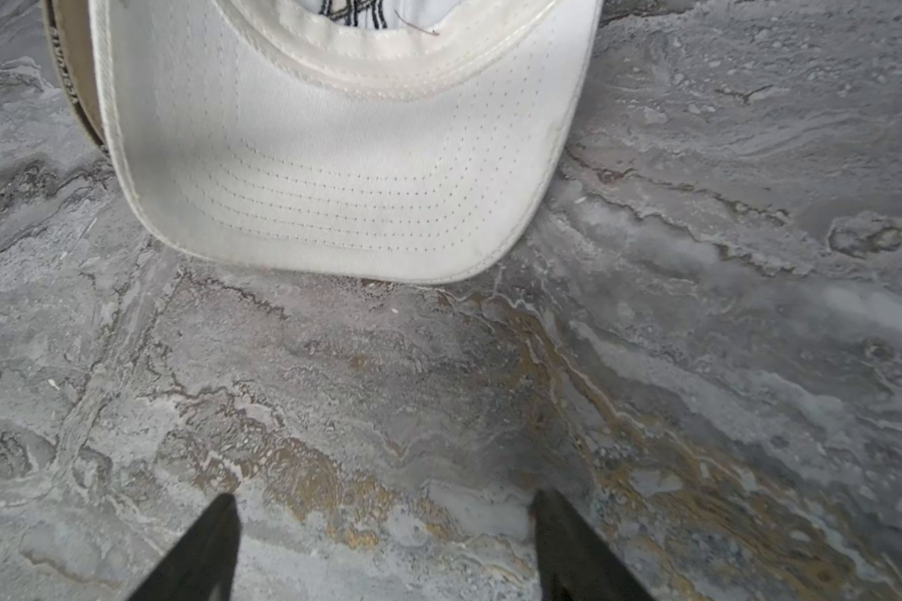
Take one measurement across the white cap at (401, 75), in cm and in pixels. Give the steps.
Physical span ≈ 17.1 cm
Edges: (94, 75), (583, 75)
Span in the image = 583 - 94 = 489 px
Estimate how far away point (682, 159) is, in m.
0.200
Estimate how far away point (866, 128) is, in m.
0.182
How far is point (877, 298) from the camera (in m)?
0.161
